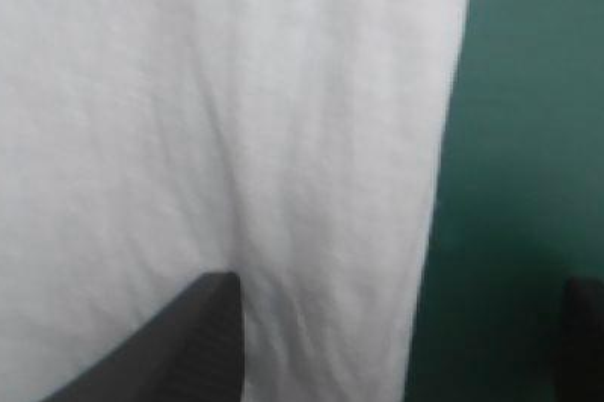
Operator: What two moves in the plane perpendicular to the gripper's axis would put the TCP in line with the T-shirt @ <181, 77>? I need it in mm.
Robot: left by 34 / up by 40
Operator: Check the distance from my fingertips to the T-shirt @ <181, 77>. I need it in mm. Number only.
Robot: 53
